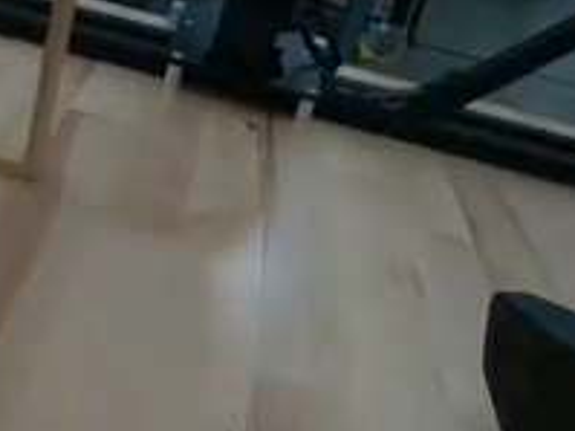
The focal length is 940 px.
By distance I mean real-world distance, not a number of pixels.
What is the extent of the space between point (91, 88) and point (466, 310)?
1.032 feet

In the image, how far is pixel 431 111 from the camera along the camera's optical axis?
772 mm

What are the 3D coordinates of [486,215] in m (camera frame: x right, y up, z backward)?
(0.135, 0.001, -0.676)

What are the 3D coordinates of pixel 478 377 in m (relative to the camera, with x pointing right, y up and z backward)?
(0.091, -0.078, -0.476)

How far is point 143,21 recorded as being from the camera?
821 millimetres

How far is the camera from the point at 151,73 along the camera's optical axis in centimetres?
74.3

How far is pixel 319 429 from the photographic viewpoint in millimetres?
396

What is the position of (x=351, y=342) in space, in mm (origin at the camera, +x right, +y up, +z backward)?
(29, -61, -466)

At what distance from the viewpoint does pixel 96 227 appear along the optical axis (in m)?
0.492

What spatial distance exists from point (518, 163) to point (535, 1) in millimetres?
4184

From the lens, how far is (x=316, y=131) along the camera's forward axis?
73.2 cm

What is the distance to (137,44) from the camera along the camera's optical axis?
756mm

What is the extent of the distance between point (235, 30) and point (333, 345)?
34.9 centimetres

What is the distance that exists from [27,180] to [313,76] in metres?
0.312

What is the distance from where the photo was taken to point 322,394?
1.379 ft

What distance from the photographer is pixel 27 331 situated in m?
0.391
